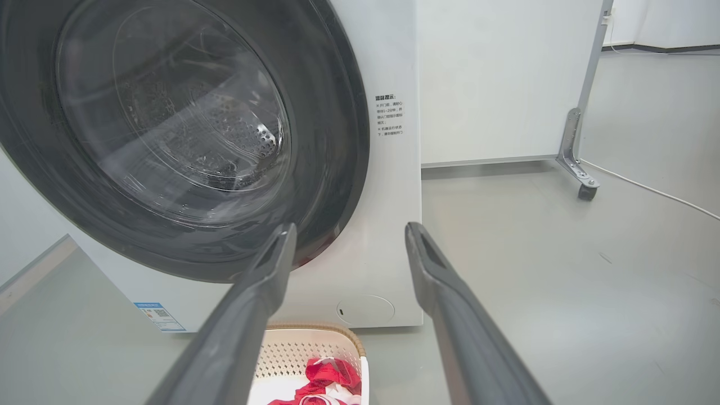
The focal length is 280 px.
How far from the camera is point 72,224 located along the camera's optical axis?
0.451 meters

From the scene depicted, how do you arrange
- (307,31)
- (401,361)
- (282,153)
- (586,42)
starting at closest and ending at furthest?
(307,31), (282,153), (401,361), (586,42)

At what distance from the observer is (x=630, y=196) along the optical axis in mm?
836

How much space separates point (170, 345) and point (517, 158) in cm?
119.8

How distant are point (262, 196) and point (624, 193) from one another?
1.088 meters

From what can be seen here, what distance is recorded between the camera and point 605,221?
0.769 meters

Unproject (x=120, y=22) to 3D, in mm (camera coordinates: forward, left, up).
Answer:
(307, 281, 236)

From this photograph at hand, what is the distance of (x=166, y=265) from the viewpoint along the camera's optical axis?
460mm

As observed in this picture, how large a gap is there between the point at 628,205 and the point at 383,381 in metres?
0.896

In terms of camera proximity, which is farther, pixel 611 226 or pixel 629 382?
pixel 611 226

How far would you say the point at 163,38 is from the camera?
1.065ft

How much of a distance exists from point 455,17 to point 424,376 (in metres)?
0.940

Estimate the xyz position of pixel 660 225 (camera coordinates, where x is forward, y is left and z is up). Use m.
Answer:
(0.717, -0.823, -0.005)

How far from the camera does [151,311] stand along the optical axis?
576 millimetres

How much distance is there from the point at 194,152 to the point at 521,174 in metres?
1.104

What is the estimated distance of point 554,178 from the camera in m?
1.014

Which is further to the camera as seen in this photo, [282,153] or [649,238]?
[649,238]

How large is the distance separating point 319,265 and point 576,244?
0.692 metres

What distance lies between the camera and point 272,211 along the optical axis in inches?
16.58

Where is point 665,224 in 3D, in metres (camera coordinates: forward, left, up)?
(0.716, -0.840, -0.002)

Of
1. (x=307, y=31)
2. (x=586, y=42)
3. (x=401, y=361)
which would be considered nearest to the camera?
(x=307, y=31)

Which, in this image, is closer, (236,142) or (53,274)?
(236,142)

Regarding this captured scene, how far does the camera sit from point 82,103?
0.356 meters
